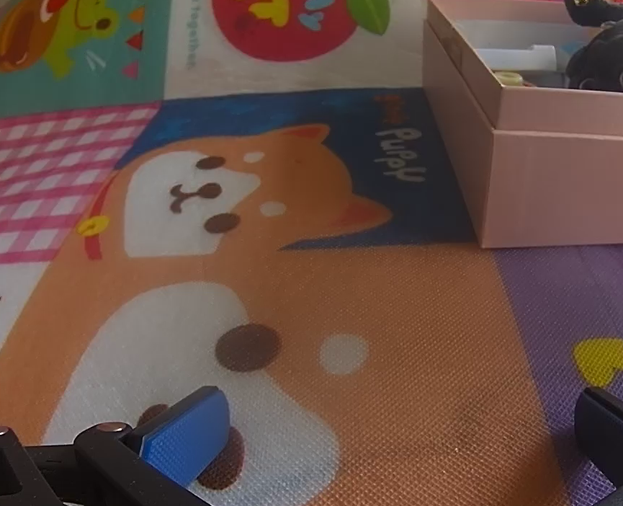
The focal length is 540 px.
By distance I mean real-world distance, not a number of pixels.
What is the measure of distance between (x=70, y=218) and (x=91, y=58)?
19.3cm

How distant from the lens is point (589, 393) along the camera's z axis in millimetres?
125

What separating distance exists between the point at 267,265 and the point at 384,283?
0.160 ft

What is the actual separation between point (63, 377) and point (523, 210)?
0.608 ft

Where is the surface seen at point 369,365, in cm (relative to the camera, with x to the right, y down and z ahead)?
(1.8, 3.6, 17.1)

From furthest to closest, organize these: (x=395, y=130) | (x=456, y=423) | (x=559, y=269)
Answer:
(x=395, y=130) > (x=559, y=269) > (x=456, y=423)

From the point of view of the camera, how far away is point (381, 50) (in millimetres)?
384

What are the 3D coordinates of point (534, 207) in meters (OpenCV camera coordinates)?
(0.086, -0.018, 0.196)

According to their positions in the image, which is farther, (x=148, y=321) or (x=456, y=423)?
(x=148, y=321)

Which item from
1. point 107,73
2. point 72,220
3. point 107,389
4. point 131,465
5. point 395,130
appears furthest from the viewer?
point 107,73

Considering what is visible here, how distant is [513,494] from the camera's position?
0.415ft

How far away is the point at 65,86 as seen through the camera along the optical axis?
39.6 cm

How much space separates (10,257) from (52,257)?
0.03 m

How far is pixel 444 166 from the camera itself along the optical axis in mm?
273

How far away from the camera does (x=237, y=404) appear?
0.16 meters

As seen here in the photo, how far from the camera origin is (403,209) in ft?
0.80

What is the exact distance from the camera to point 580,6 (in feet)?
0.75

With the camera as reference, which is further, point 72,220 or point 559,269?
point 72,220

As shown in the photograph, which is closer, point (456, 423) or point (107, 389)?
point (456, 423)

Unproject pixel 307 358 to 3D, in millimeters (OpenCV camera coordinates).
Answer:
(-2, 35, 176)

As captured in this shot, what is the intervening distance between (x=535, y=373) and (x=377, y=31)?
30.6cm

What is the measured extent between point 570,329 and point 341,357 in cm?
8.1

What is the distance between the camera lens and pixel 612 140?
0.576 feet
